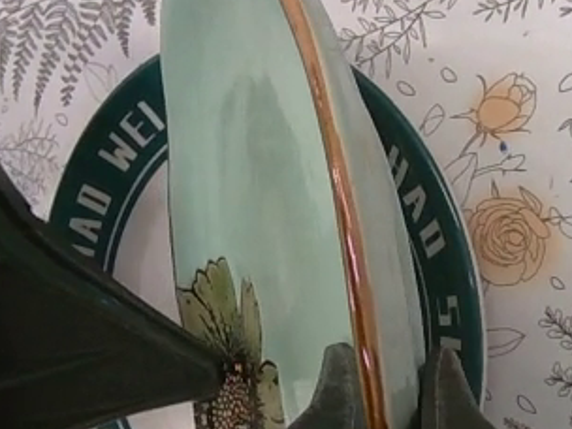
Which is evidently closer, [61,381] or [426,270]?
[426,270]

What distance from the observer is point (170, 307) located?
0.979 feet

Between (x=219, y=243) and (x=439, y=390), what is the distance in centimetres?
13.3

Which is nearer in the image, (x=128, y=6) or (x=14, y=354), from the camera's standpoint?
(x=14, y=354)

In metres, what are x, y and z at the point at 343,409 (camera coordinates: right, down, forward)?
(0.008, 0.028, 0.106)

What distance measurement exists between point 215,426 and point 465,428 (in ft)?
0.55

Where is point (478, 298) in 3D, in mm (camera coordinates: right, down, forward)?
(51, 22, 192)

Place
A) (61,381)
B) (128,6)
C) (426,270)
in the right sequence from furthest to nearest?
(128,6) > (61,381) > (426,270)

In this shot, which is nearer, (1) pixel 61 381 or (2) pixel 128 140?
(1) pixel 61 381

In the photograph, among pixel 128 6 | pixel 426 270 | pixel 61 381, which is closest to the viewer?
pixel 426 270

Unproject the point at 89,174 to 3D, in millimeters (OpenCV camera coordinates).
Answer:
(-75, -15, 306)

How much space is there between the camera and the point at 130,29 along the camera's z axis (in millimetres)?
324

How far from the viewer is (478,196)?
0.22 m

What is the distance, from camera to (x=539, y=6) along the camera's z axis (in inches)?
8.15

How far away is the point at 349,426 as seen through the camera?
99mm

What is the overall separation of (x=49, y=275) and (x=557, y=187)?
14.5 centimetres

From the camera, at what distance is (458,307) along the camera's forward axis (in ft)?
0.65

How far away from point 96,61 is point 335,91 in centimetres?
23.9

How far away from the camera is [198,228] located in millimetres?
246

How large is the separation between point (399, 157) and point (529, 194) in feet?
0.13

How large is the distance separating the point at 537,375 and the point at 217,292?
0.343ft

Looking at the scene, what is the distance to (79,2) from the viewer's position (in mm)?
347

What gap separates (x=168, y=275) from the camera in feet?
0.98
